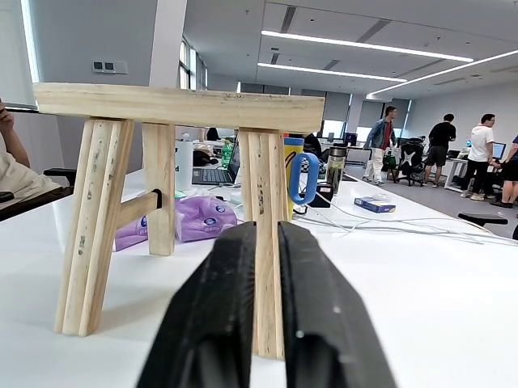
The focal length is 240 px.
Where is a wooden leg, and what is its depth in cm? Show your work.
Location: (261, 149)
Edges: (261, 132), (273, 357)
Apparent size = sqrt((273 - 261)^2 + (357 - 132)^2) = 225 px
Actual size: about 21.0 cm
Depth = focal length * actual size / apparent size = 240 * 21.0 / 225 = 22.4 cm
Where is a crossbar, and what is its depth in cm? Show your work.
Location: (157, 105)
Edges: (36, 98), (321, 116)
Apparent size = sqrt((321 - 36)^2 + (116 - 98)^2) = 286 px
Actual size: about 24.7 cm
Depth = focal length * actual size / apparent size = 240 * 24.7 / 286 = 20.7 cm
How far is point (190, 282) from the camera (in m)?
0.07
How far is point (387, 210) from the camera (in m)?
0.77
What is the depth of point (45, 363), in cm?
21.2
